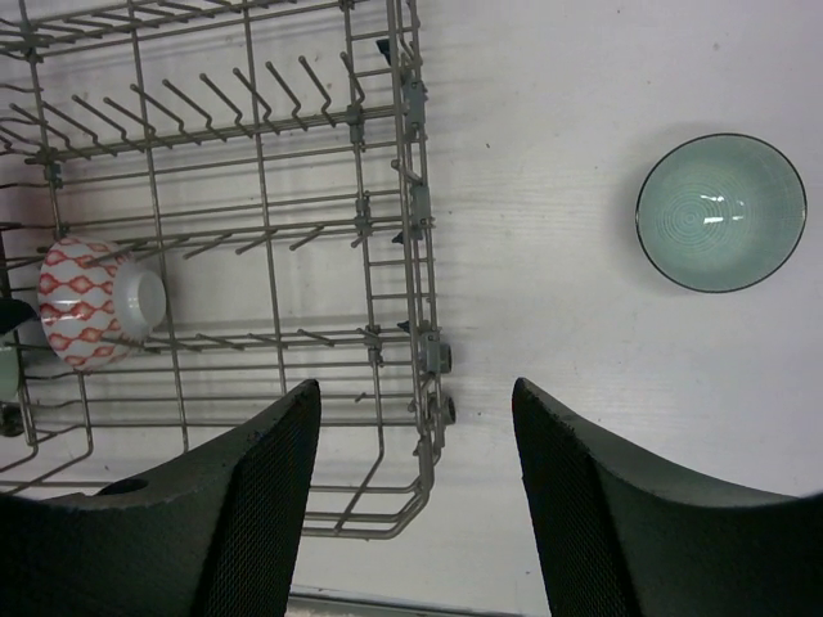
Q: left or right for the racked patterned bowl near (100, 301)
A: left
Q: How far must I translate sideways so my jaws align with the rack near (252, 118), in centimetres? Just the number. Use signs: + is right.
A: -15.4
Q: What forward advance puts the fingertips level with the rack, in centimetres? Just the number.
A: 35.2
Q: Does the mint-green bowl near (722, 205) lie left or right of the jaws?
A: right
